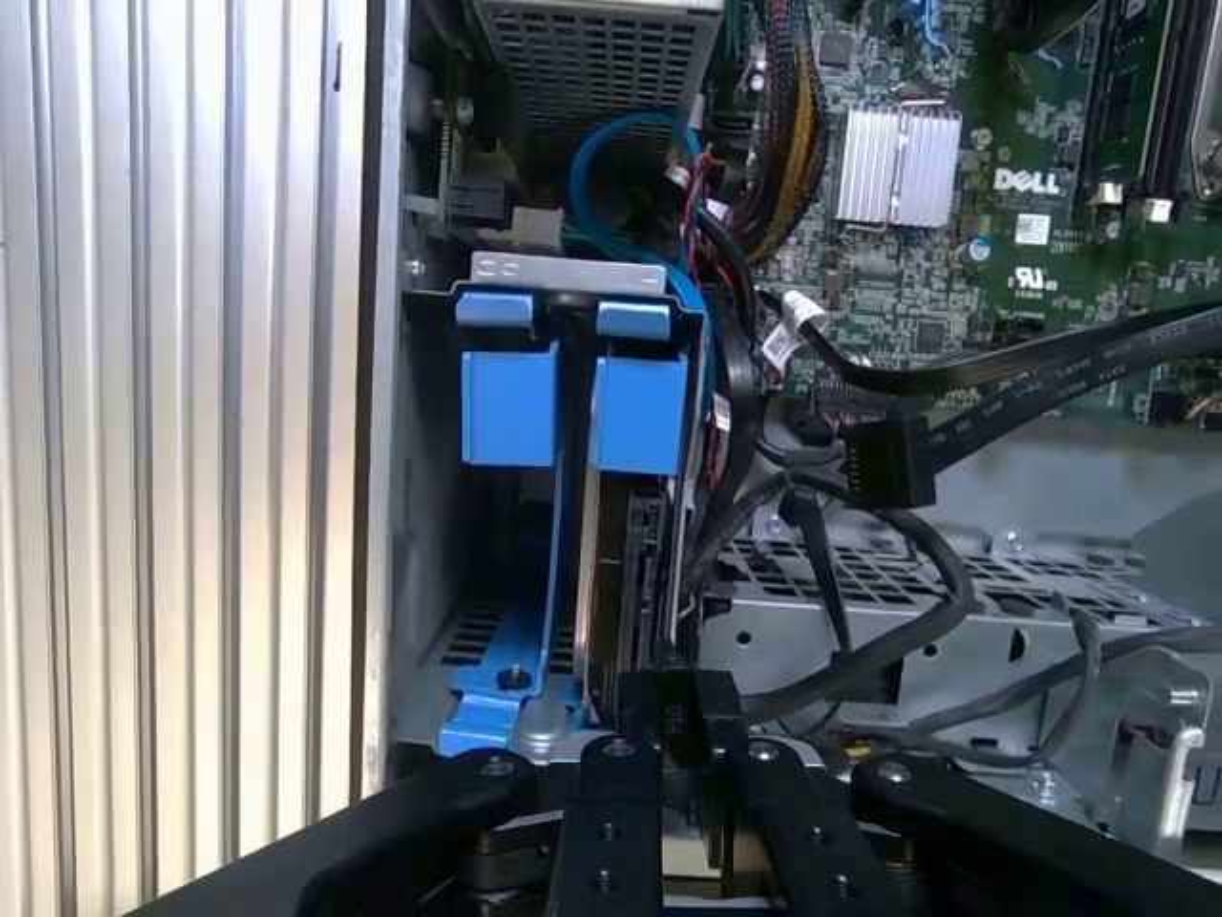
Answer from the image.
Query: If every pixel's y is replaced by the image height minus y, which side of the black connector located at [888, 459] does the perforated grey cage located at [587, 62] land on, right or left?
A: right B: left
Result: B
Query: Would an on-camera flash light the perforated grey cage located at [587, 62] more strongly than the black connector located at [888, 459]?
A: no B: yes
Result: A
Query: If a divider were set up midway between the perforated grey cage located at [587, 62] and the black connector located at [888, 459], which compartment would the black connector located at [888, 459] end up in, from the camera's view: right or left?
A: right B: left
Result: A
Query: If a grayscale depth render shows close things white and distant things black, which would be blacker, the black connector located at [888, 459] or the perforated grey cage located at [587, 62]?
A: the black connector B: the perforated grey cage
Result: B
